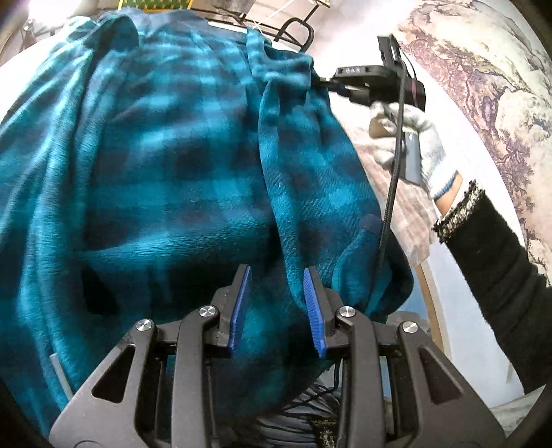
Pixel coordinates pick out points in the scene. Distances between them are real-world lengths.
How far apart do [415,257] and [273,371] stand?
285mm

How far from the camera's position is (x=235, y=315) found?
0.256ft

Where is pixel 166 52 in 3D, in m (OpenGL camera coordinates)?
(-0.147, 0.222, -0.188)

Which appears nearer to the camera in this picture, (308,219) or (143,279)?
(143,279)

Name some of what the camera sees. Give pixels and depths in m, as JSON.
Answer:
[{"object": "teal plaid fleece garment", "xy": [166, 165], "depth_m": 0.125}]

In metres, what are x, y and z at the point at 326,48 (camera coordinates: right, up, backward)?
(0.388, 1.308, -1.195)

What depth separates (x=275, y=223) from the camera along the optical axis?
5.73 inches

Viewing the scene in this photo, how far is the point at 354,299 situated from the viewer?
0.427 feet

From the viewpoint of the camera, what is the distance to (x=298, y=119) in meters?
0.211

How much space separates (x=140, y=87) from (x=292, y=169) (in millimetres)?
172

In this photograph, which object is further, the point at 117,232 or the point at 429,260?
the point at 429,260

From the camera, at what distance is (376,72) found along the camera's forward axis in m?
0.199

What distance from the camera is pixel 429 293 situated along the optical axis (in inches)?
35.67

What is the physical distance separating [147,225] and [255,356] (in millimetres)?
94

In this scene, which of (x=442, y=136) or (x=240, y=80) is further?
(x=442, y=136)

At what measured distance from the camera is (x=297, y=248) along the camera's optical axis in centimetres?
13.6

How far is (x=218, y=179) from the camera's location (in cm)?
14.1

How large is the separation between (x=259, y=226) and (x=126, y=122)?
136 mm
